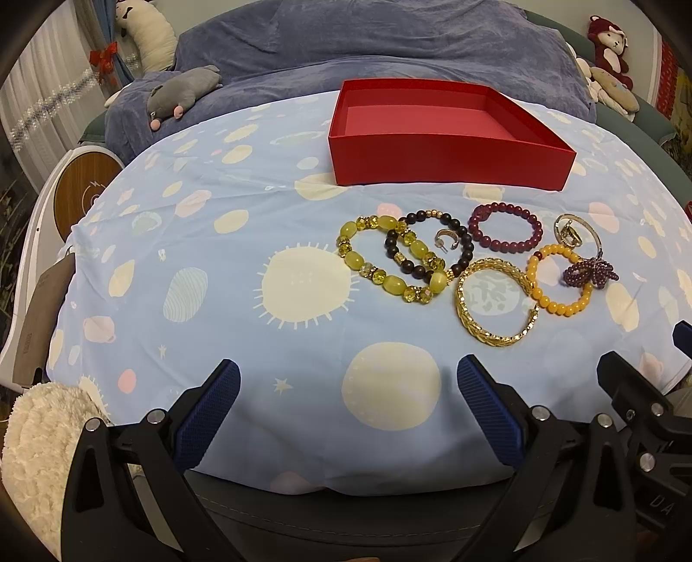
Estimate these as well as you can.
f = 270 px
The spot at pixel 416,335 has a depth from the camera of 14 cm.
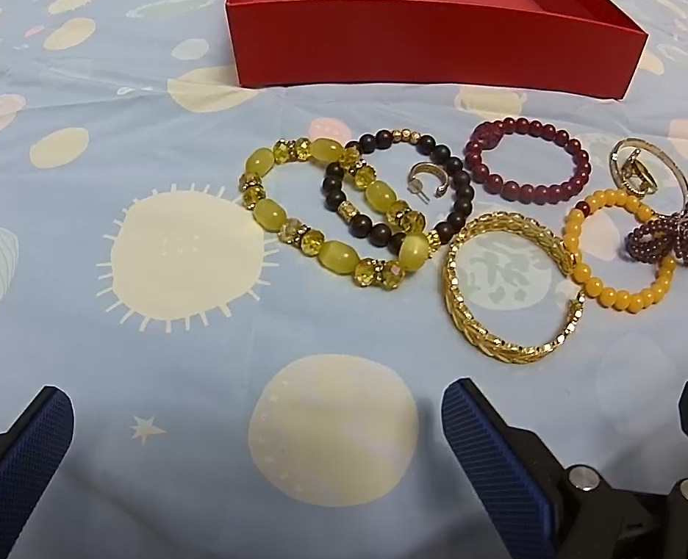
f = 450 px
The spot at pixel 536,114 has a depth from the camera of 22 cm.
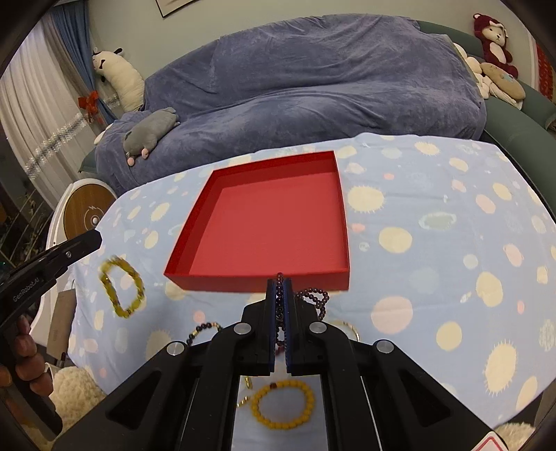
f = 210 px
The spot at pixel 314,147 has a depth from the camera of 46 cm.
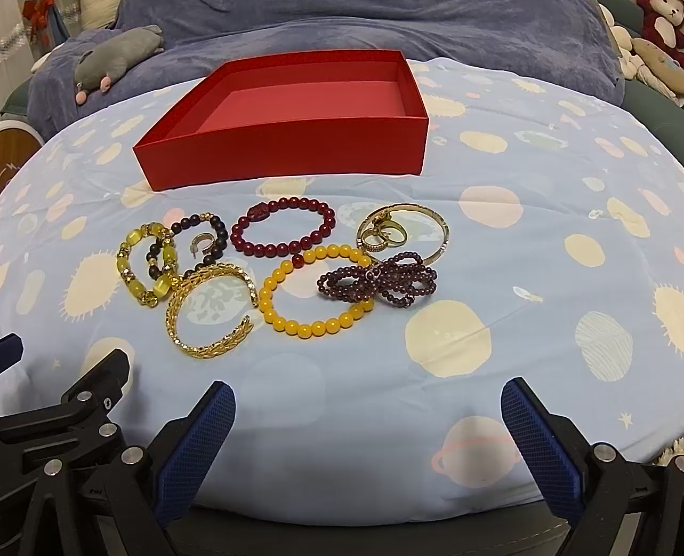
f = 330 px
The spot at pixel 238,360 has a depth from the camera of 16 cm.
